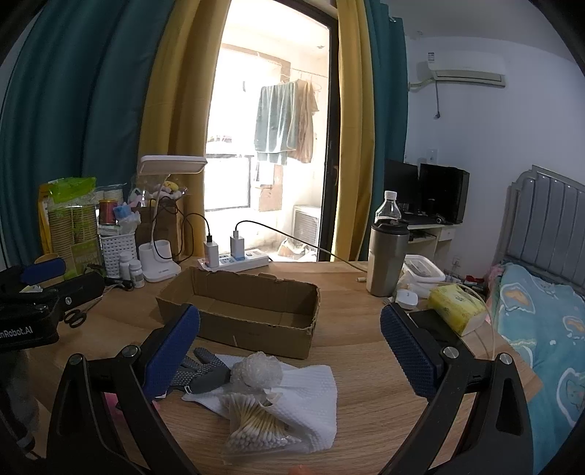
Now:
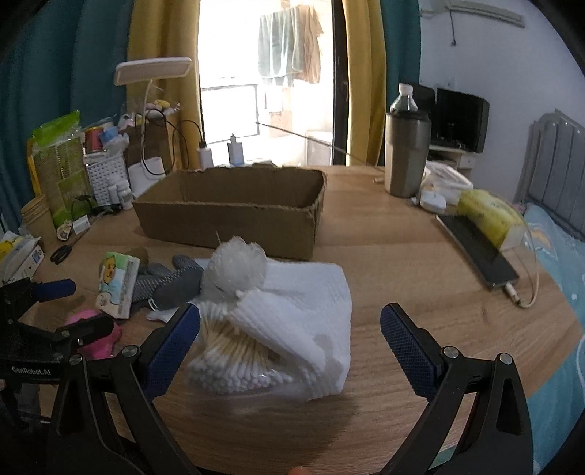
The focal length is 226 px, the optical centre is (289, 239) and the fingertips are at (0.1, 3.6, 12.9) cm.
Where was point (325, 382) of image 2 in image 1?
[321, 441]
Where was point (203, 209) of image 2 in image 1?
[223, 320]
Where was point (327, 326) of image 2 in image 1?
[320, 407]
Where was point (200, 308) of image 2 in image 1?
[233, 398]
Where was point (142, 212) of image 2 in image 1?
[164, 308]
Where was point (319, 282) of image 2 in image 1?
[315, 379]
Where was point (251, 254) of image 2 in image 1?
[271, 365]
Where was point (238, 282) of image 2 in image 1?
[262, 382]
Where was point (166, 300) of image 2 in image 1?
[199, 387]
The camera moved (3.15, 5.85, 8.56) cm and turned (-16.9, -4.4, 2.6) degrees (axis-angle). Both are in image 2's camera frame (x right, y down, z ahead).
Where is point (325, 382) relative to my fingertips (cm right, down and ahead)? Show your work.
In image 1: (321, 441)
Lens distortion: too large to triangulate
Estimated depth ≈ 12.1 cm
Right of the camera ≈ 2.3 cm
Down from the camera ≈ 9.1 cm
Offset = (right, down, depth) - fingertips = (2.3, 9.1, 12.1) - (0.1, 3.6, 12.9) = (2.2, 5.5, -0.8) cm
Between the fingers? no
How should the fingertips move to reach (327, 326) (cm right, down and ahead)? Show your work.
In image 1: (320, 407)
Lens distortion: too large to triangulate
Estimated depth ≈ 15.6 cm
Right of the camera ≈ 2.8 cm
Down from the camera ≈ 6.5 cm
Offset = (right, down, depth) - fingertips = (2.8, 6.5, 15.6) - (0.1, 3.6, 12.9) = (2.7, 2.9, 2.7) cm
Between the fingers? no
